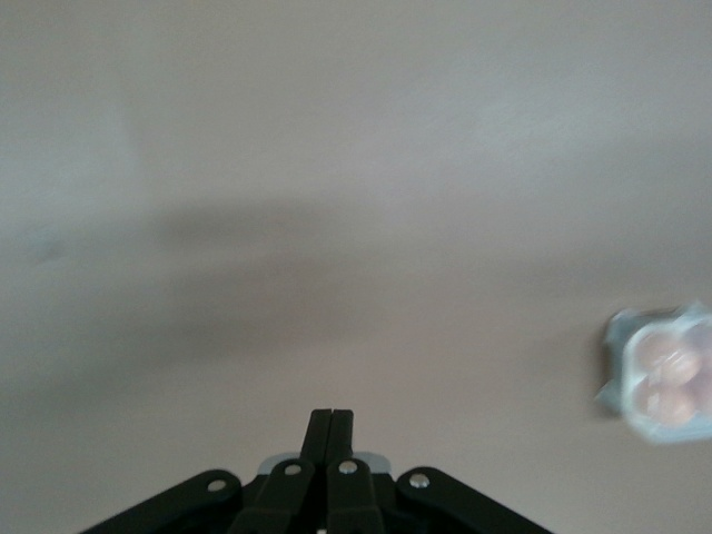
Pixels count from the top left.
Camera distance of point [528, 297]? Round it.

About 39 cm.

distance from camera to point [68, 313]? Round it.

36 cm from the camera.

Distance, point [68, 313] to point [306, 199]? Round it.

The distance is about 22 cm.

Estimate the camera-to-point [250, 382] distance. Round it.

That's 39 cm.

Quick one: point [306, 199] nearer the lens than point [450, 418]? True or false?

True.

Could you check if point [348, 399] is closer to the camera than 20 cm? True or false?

False.

